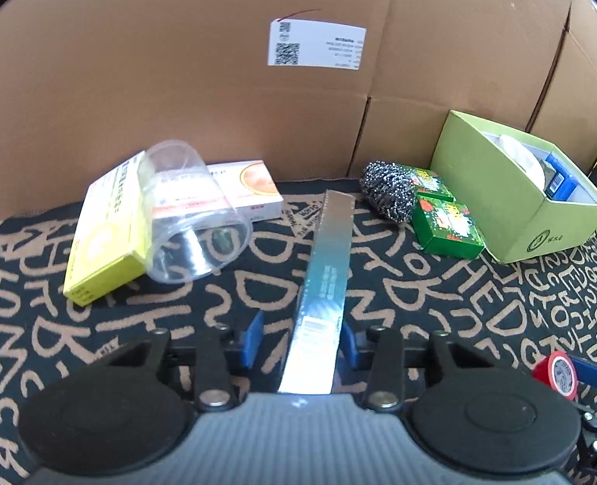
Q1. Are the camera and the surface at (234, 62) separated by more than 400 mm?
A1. No

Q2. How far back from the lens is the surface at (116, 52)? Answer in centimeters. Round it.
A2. ~14 cm

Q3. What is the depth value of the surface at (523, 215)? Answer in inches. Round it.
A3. ~8 in

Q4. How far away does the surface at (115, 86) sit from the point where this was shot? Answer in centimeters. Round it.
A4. ~16 cm

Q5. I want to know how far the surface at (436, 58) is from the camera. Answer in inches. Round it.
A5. ~9 in

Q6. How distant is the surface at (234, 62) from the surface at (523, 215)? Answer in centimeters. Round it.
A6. ~27 cm

